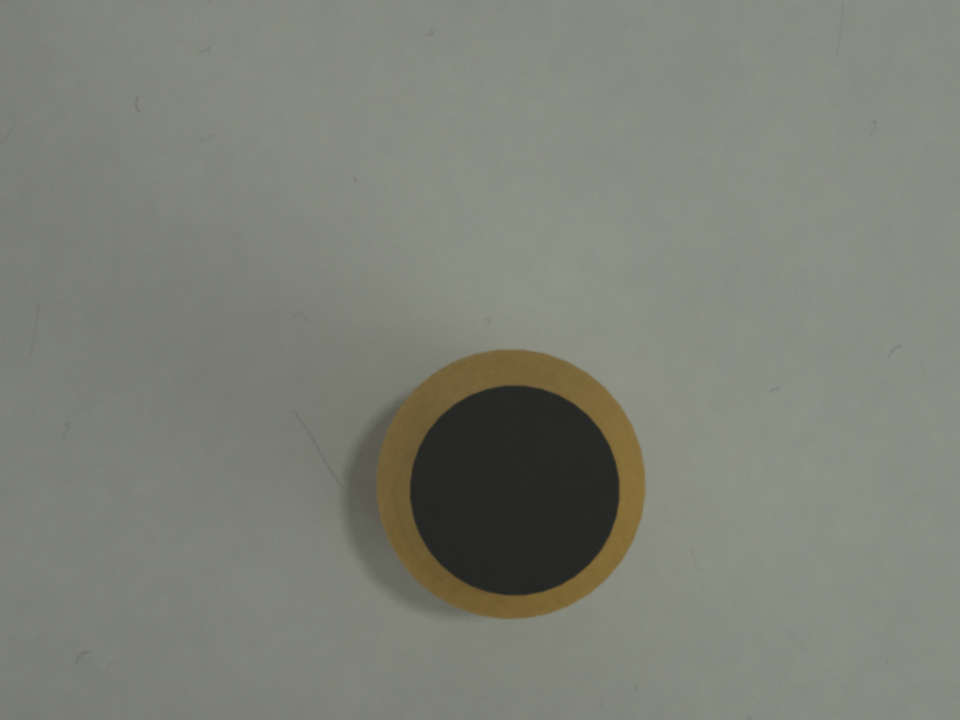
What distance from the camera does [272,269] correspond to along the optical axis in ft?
1.167

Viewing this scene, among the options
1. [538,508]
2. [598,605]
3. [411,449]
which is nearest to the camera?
[538,508]

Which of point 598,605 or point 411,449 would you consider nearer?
point 411,449

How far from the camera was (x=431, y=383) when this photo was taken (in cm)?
27.0

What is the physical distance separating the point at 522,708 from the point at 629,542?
3.68 inches

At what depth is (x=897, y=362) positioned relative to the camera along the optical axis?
354 mm

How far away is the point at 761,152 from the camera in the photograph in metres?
0.357

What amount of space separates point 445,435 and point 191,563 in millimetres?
133

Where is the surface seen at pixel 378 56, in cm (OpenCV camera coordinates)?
(-2.2, -6.6, 35.8)

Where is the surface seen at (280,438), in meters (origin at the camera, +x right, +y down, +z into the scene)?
(-0.043, 0.017, 0.354)

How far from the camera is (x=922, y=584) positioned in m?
0.352

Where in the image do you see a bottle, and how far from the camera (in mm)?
[510,484], 236 mm

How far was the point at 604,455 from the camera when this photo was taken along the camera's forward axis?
0.236m

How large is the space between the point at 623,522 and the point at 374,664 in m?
0.107

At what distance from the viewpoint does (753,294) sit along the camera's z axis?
355mm

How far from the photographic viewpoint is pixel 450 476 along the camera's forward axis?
0.775ft

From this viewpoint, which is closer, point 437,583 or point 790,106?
point 437,583

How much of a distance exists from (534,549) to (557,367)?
4.2 centimetres
